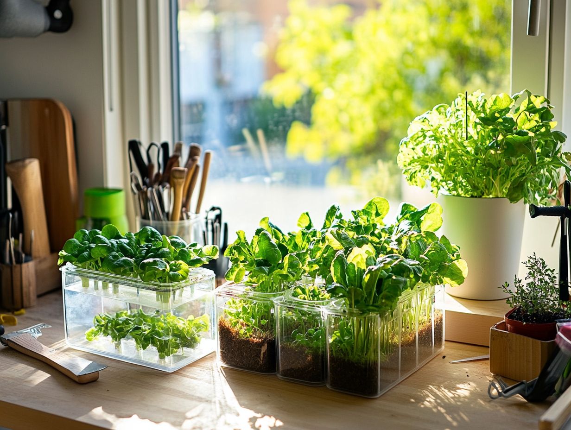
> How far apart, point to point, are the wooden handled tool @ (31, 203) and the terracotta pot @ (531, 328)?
Going straight from the wooden handled tool @ (31, 203) to the terracotta pot @ (531, 328) covers 0.95m.
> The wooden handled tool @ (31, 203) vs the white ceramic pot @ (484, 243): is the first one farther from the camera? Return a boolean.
True
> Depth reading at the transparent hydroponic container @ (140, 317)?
The transparent hydroponic container @ (140, 317) sits 1.51m from the camera.
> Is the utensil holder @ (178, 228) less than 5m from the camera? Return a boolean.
True
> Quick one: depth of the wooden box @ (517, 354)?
The estimated depth of the wooden box @ (517, 354) from the camera is 1.43m.
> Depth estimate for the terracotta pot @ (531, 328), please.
The distance from the camera to the terracotta pot @ (531, 328) is 1.41m.
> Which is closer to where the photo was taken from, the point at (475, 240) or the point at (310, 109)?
In this photo, of the point at (475, 240) and the point at (310, 109), the one closer to the camera is the point at (475, 240).
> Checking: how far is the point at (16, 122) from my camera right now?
From where the picture was taken, the point at (16, 122) is about 1.94m away.
